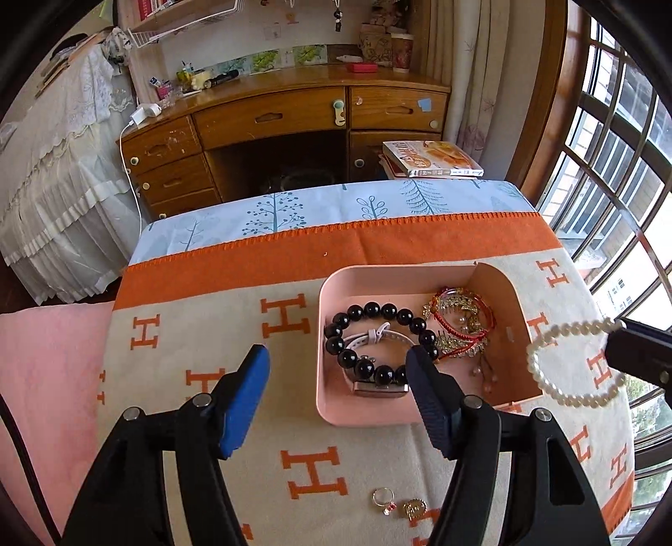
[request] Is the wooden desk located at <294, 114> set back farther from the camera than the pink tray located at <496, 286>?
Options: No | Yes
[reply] Yes
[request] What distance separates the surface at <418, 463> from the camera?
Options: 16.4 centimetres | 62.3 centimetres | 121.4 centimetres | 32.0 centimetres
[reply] 16.4 centimetres
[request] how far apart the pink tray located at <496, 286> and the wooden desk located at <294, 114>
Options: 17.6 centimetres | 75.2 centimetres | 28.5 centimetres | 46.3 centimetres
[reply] 75.2 centimetres
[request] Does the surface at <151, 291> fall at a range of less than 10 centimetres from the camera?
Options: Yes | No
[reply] No
